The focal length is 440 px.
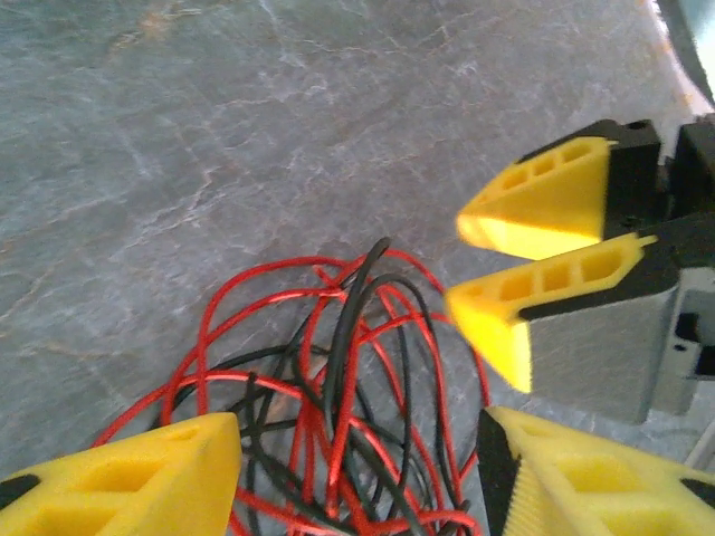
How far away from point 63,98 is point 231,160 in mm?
67

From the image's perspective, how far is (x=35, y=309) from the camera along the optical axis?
149 mm

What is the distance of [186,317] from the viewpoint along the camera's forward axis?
17.3 centimetres

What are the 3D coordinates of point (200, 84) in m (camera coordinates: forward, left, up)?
(0.200, 0.069, 0.085)

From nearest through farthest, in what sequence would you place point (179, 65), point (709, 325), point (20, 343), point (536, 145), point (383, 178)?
point (709, 325) → point (20, 343) → point (179, 65) → point (383, 178) → point (536, 145)

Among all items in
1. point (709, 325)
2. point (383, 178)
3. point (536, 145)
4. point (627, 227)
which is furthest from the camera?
point (536, 145)

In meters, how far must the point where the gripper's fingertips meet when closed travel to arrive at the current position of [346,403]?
0.042

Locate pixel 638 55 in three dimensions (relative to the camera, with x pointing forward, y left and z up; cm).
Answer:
(48.0, -31.6, 23.6)

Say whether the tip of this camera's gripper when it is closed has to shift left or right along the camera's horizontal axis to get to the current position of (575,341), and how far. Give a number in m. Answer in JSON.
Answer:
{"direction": "right", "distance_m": 0.060}

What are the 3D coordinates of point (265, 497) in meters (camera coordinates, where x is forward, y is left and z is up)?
(0.172, 0.034, -0.090)

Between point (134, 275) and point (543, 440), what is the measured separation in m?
0.151

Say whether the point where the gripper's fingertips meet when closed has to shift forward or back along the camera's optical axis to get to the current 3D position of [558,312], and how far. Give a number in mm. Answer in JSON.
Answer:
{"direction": "forward", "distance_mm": 24}

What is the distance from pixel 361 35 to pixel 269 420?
8.72 inches

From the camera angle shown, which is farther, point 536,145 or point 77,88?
point 536,145

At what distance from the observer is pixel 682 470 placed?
64mm

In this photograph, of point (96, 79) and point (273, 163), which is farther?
point (273, 163)

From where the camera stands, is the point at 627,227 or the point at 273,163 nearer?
the point at 627,227

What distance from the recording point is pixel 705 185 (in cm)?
12.9

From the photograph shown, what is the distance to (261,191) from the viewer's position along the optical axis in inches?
8.01

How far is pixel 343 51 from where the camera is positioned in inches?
9.86

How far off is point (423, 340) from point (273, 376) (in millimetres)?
86

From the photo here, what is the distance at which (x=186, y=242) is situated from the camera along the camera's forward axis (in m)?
0.180

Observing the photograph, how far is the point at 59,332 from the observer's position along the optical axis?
0.151 metres

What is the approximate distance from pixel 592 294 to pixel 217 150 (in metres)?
0.160

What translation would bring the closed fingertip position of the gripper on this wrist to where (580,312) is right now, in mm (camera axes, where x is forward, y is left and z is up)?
(20, -58, 24)

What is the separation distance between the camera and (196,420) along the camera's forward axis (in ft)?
0.280

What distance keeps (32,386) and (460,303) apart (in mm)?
144
